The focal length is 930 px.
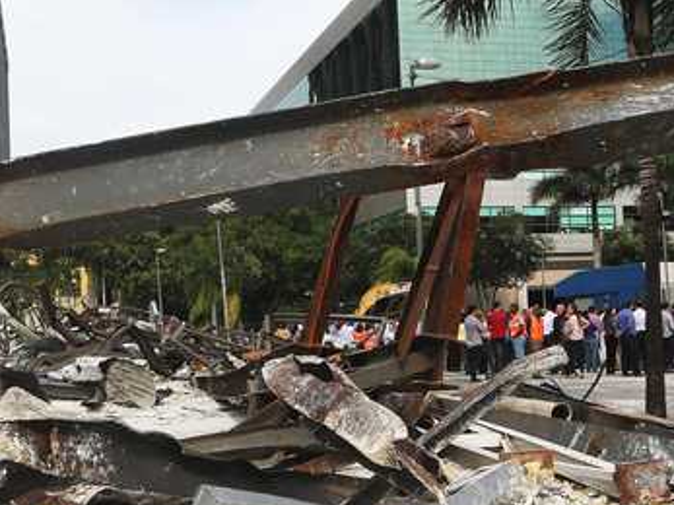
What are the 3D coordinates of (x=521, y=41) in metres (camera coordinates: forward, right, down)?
(63.69, 11.90, -13.65)

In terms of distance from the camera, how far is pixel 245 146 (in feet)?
9.19

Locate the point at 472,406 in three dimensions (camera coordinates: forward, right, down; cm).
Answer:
(352, 50, 58)

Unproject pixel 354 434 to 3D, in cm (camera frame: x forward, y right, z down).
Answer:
(269, 5, 53)

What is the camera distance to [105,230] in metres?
2.83

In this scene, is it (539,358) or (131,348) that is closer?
(539,358)

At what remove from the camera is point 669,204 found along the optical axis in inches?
2192

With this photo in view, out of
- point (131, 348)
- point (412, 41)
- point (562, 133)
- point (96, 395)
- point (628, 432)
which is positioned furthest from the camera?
point (412, 41)

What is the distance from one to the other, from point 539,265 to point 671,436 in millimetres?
46820

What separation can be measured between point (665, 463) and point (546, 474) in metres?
0.71

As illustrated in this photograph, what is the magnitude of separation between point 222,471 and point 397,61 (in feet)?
194

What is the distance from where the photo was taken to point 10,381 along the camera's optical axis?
5532 millimetres

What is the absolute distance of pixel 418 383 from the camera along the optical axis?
14.4ft

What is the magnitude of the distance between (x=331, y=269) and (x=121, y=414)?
6946 mm

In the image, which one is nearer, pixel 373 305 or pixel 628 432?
pixel 628 432

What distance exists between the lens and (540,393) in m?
6.95

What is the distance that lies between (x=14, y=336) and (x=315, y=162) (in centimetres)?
1794

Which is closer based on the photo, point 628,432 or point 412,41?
point 628,432

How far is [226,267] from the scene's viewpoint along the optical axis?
40749 mm

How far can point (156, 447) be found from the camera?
127 inches

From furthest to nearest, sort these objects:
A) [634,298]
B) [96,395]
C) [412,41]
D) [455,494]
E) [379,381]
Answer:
[412,41], [634,298], [96,395], [379,381], [455,494]

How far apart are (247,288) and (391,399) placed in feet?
127

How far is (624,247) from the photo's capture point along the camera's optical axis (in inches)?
2371
